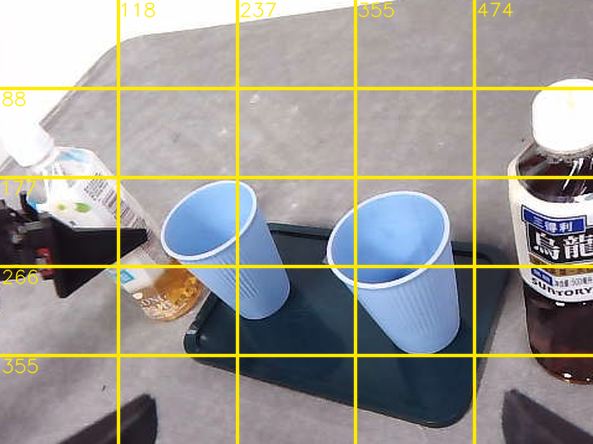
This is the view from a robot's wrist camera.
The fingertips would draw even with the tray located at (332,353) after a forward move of 293 millimetres.
